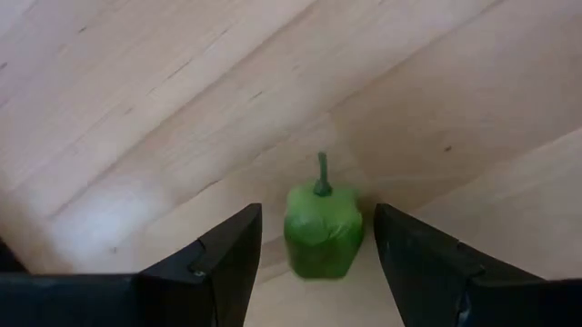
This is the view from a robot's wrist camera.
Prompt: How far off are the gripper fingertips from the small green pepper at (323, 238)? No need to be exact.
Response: 2 cm

